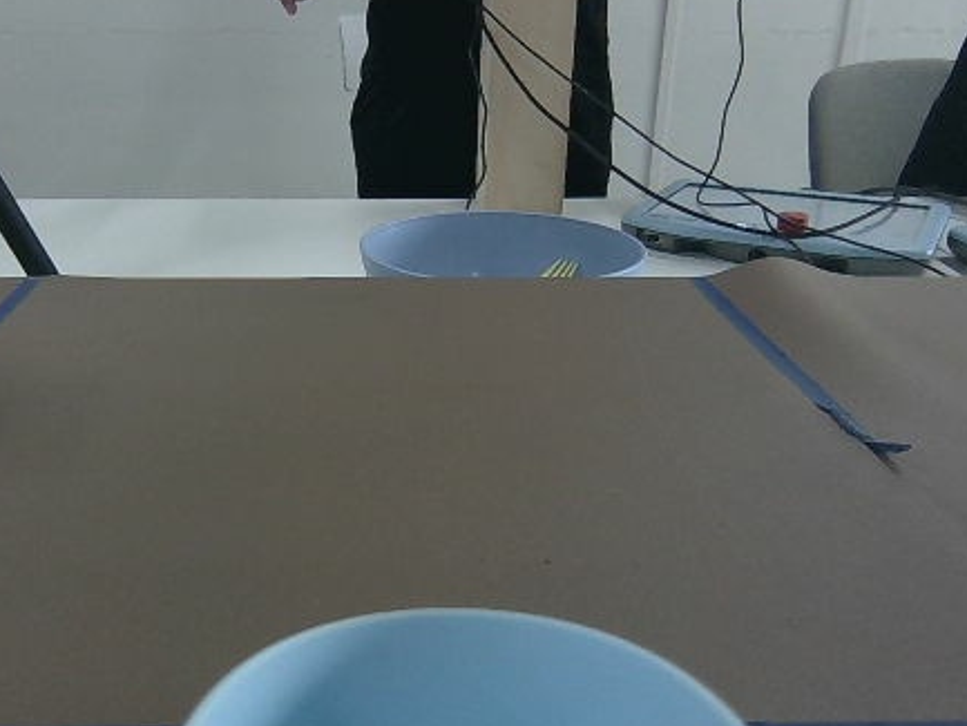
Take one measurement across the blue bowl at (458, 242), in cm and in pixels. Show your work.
True size ≈ 19.5 cm
Opposite edges: (360, 244), (639, 244)
Apparent size = 639 − 360 = 279 px
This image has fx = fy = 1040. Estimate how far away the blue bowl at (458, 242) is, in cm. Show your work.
Depth = focal length × true size ÷ apparent size = 1040 × 19.5 ÷ 279 = 72.7 cm
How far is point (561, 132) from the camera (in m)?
1.153
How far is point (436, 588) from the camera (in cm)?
32.3
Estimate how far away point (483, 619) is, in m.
0.190
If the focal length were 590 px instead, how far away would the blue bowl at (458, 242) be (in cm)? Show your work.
Depth = focal length × true size ÷ apparent size = 590 × 19.5 ÷ 279 = 41.2 cm
